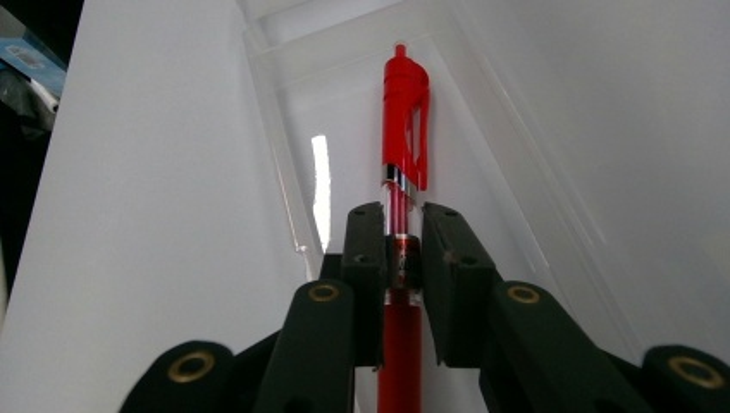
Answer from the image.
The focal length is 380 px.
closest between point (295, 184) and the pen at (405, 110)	the pen at (405, 110)
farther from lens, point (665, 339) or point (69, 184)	point (69, 184)
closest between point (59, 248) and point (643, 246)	point (643, 246)
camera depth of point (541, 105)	13.0 cm
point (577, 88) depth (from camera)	13.1 cm
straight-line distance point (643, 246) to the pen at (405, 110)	8.1 cm
